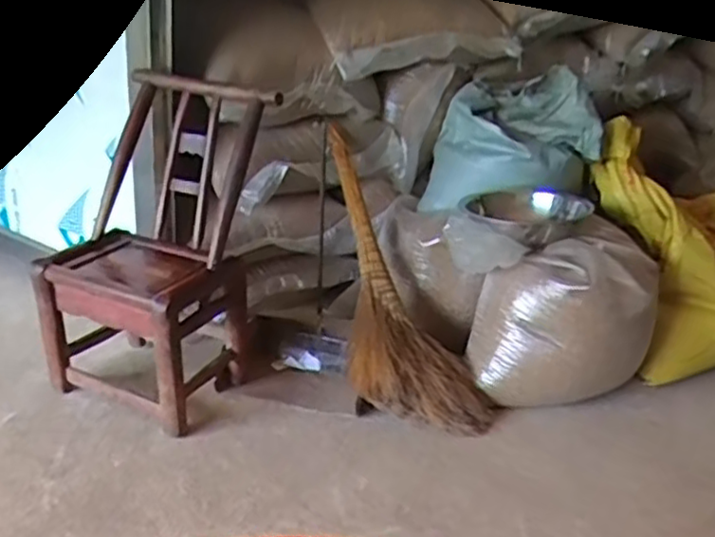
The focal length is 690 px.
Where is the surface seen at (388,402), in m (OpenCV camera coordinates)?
(0.062, 0.268, 1.375)

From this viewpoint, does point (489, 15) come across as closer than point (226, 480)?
No

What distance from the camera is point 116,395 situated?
1.396 meters

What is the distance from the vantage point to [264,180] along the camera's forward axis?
5.174 feet

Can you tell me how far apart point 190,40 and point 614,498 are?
4.971 ft

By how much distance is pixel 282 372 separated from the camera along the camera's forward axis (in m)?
1.586

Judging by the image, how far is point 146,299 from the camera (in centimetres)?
123.5

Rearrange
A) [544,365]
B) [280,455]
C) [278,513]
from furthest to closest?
[544,365], [280,455], [278,513]

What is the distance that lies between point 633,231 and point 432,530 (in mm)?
909

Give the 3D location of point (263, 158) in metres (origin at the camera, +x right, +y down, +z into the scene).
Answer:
(-0.221, -0.256, 1.610)

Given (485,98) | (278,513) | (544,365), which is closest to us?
(278,513)

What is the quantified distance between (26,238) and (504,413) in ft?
4.687

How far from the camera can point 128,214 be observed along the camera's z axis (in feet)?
5.426

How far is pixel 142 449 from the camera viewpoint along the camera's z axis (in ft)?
4.280

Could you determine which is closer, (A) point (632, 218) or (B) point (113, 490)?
(B) point (113, 490)

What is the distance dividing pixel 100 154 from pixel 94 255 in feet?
1.318

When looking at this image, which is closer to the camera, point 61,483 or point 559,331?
point 61,483

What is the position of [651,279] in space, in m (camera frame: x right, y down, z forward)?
(0.639, 0.024, 1.495)

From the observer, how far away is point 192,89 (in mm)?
1398

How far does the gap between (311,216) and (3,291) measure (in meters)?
0.879

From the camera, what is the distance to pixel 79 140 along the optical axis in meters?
1.771

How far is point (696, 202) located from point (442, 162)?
92.8cm

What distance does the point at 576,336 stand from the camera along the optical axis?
1409mm
